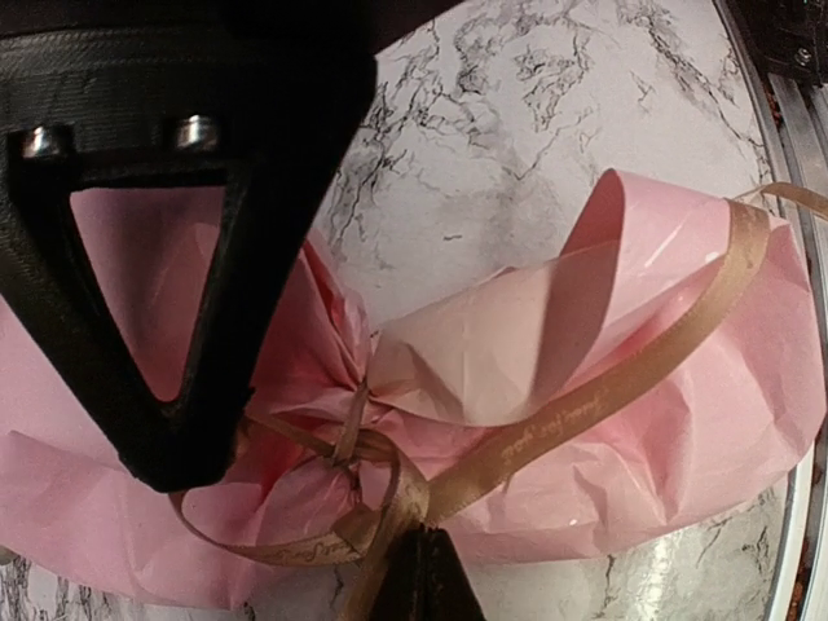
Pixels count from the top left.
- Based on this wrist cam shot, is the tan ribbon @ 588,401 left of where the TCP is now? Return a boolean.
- False
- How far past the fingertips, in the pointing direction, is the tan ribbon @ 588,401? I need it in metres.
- 0.008 m.
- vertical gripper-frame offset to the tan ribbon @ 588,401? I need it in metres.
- Up by 0.036 m.
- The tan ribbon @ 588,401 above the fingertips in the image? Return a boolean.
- True.
